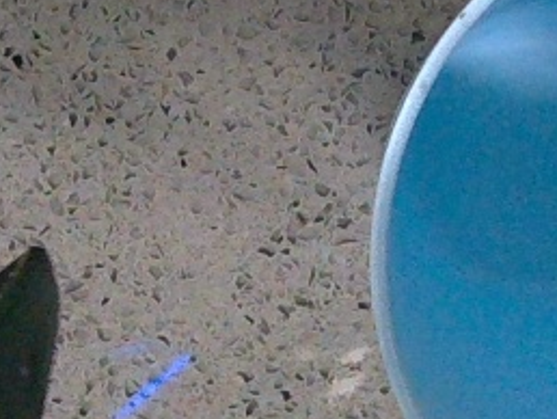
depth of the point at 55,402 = 18 centimetres
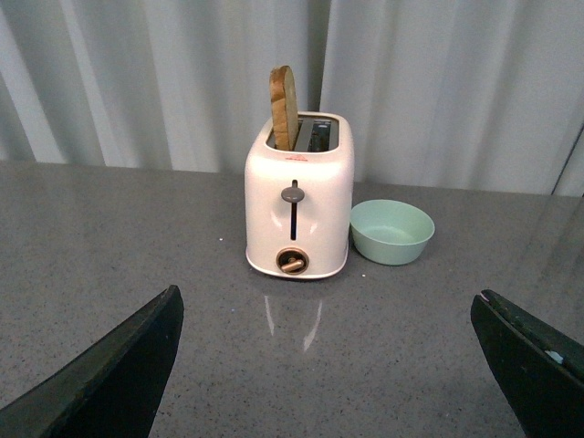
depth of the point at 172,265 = 50 centimetres
